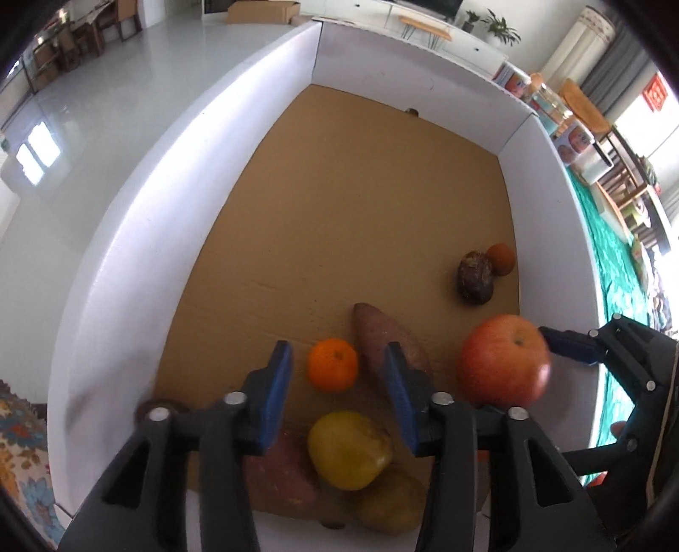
Between the surface at (398, 313) and the surface at (491, 88), the distance is 0.295 meters.
Along the camera's viewing axis, the surface at (360, 498) is 0.120 meters out.
The depth of the surface at (398, 313) is 0.184 meters.
